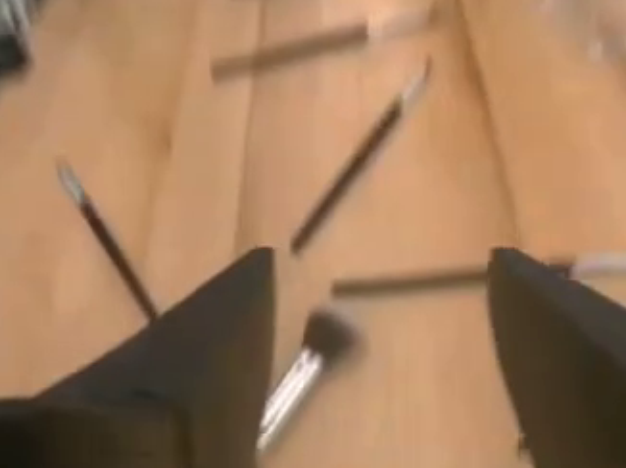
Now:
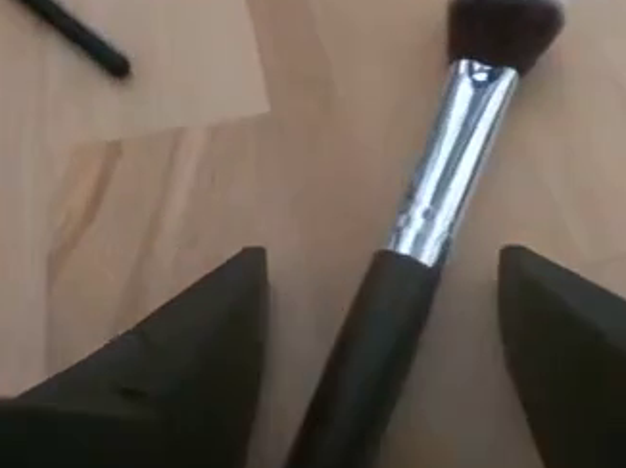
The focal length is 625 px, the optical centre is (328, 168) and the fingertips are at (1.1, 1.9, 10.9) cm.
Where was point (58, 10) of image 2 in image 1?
[139, 284]
